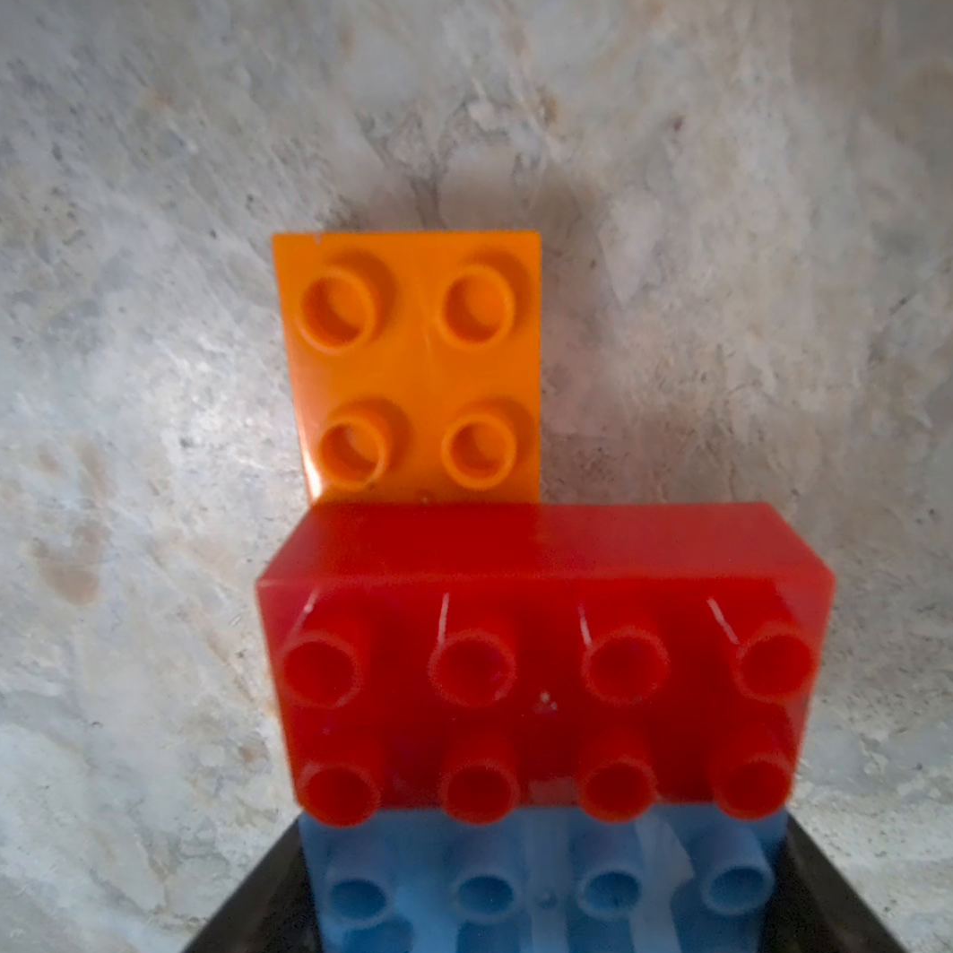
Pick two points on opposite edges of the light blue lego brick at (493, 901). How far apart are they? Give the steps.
Real span ~ 5.5 cm
Endpoints: (317, 905), (768, 897)
Span in the image = sqrt((768 - 317)**2 + (905 - 897)**2) = 451 px
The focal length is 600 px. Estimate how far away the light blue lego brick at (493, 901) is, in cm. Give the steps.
Distance from the camera = focal length * real span / span in the image = 600 * 5.5 / 451 = 7.3 cm
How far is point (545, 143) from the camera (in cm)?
8.2
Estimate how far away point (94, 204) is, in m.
0.08
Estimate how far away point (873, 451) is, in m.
0.10
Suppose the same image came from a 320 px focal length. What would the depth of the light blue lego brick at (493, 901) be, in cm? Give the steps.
Distance from the camera = focal length * real span / span in the image = 320 * 5.5 / 451 = 3.9 cm
